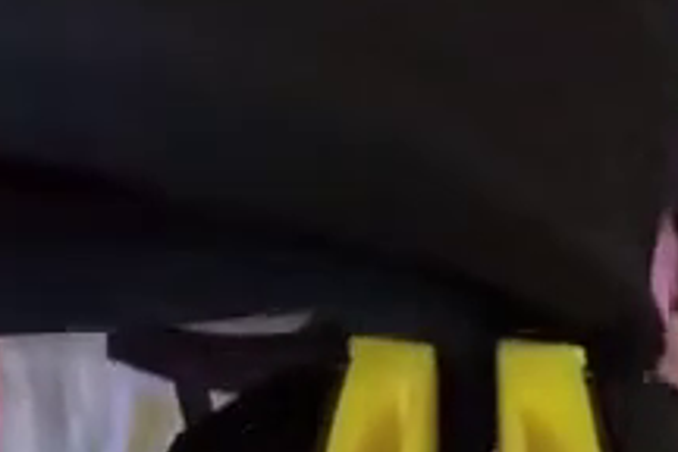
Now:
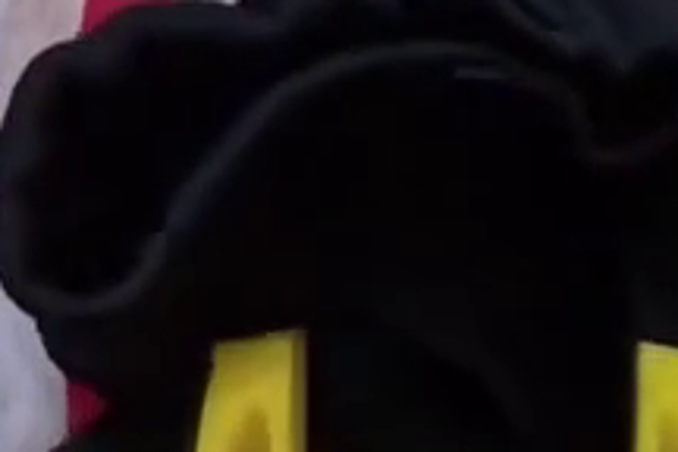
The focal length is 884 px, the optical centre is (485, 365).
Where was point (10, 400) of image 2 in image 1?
out of view
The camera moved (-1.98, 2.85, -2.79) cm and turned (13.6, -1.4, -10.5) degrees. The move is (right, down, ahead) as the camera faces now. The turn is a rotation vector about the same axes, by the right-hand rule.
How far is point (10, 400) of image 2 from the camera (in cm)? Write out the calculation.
In image 1: out of view, so can't triangulate
Depth ~ 15.8 cm
